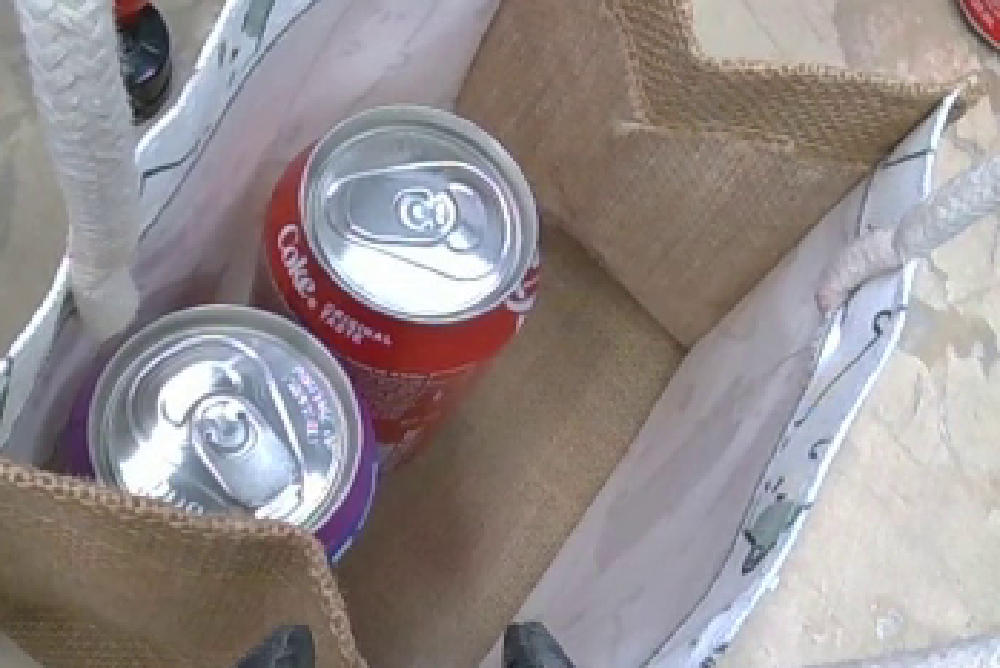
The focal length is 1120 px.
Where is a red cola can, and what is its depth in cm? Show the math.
Pixel: (399, 253)
Opposite edges: (327, 133), (489, 365)
Size in pixels = √((489 - 327)² + (365 - 133)²) = 283 px
True size ≈ 6.3 cm
Depth = focal length · true size / size in pixels = 1120 · 6.3 / 283 = 24.9 cm
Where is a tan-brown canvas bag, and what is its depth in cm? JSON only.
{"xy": [657, 139], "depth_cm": 26.4}
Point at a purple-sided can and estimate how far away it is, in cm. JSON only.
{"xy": [222, 425], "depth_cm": 22.3}
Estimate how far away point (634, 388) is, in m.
0.375
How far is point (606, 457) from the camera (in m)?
0.367
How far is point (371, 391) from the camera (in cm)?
26.0
